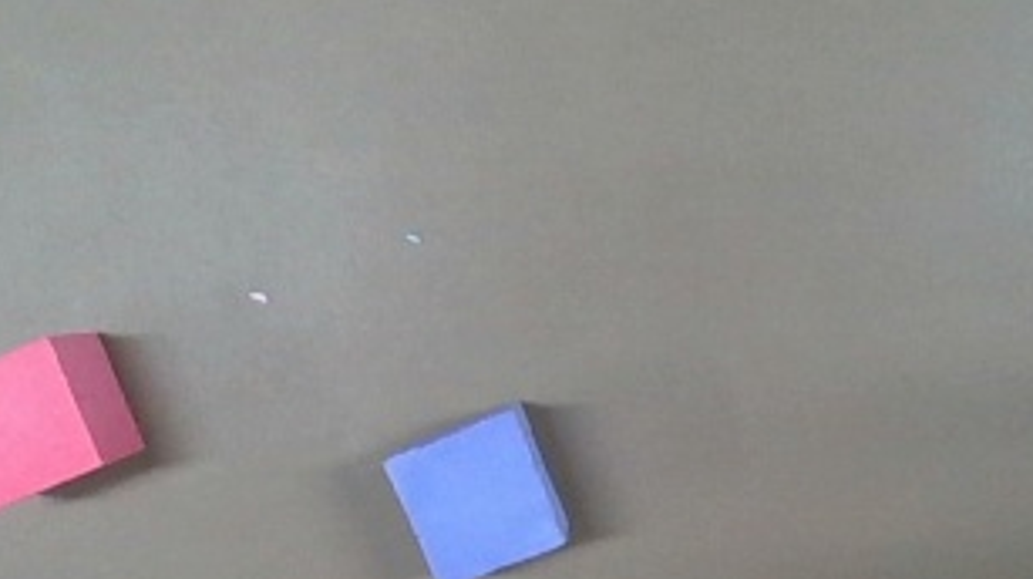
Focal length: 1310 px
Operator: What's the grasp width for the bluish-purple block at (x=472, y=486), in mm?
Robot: 62mm.
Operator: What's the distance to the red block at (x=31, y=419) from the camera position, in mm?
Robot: 562mm.
